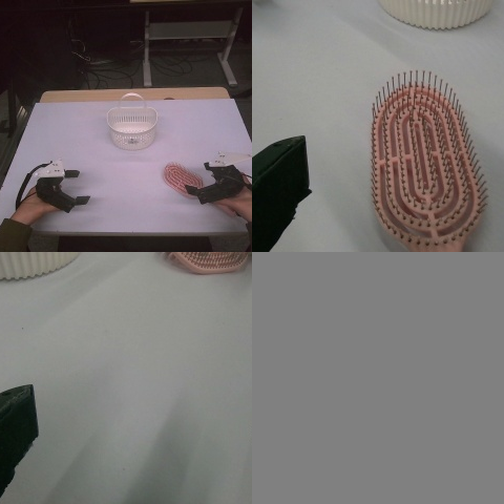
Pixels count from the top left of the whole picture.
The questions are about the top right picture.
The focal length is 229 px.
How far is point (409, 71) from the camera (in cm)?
22.1
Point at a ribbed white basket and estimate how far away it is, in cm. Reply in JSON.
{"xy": [434, 10], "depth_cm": 23.4}
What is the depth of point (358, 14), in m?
0.286
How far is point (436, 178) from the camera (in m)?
0.149
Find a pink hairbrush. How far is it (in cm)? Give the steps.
Pixel: (424, 168)
Opposite edges: (372, 161), (477, 161)
Span in pixels = 477 - 372 = 105 px
Real span ≈ 7.6 cm
Distance from the camera = focal length · real span / span in pixels = 229 · 7.6 / 105 = 16.6 cm
